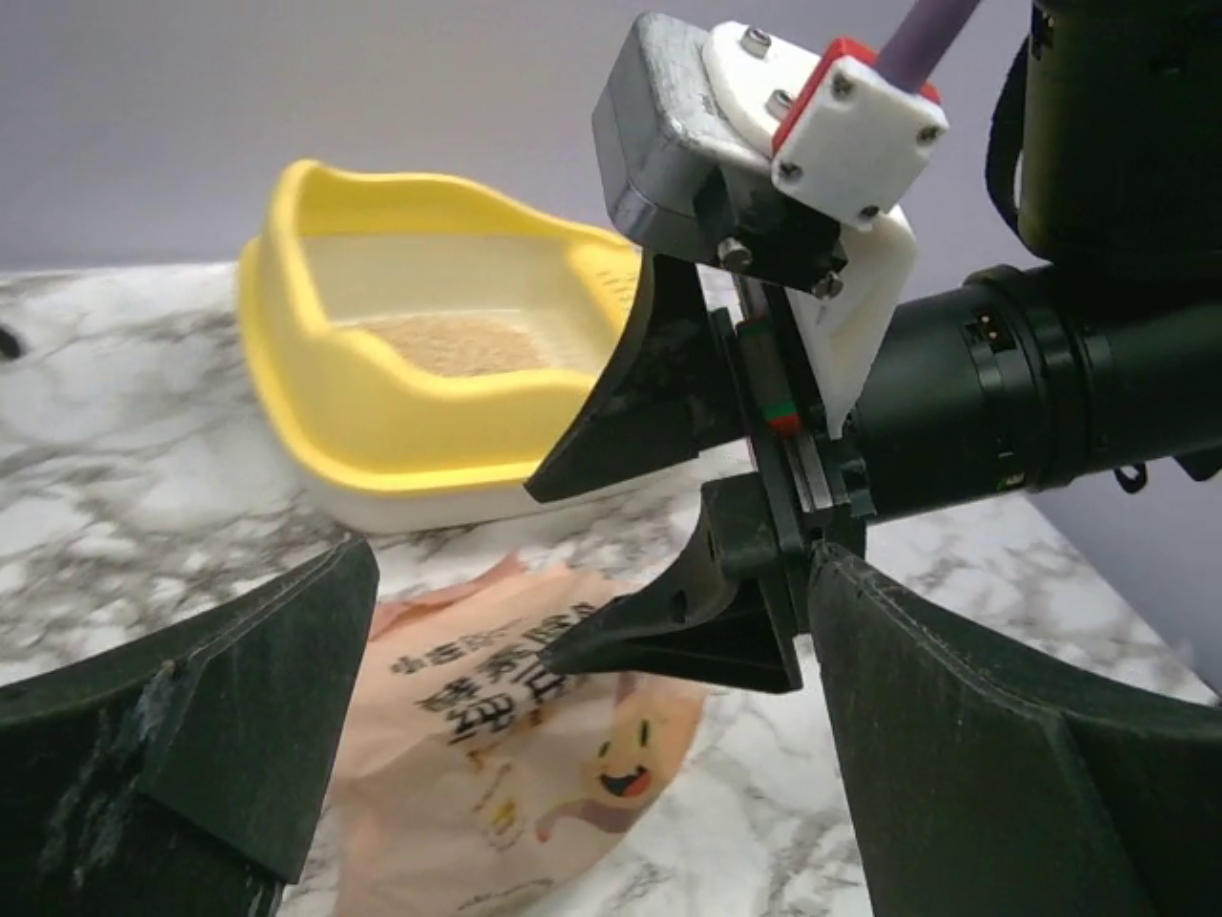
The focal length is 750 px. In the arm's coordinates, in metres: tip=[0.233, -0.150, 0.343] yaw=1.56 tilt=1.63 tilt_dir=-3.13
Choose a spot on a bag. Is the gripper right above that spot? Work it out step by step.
Bag: pixel (493, 774)
Where the gripper would land: (440, 884)
Gap right in the image ≈ 0.011 m
Gap up in the image ≈ 0.027 m
Image right, in the arm's axes = (cos(yaw), sin(yaw)) = (cos(1.56), sin(1.56)) = (0.011, 1.000)
Image up, in the arm's axes = (-sin(yaw), cos(yaw)) = (-1.000, 0.011)
Move = gap right * image right + gap up * image up = 0.011 * (0.011, 1.000) + 0.027 * (-1.000, 0.011) = (-0.027, 0.011) m
New position = tip + move = (0.233, -0.150) + (-0.027, 0.011) = (0.206, -0.139) m
Distance to move = sqrt((-0.027)^2 + 0.011^2) = 0.029 m
Lined up (within 0.02 m)? 0.029 >= 0.02, so no
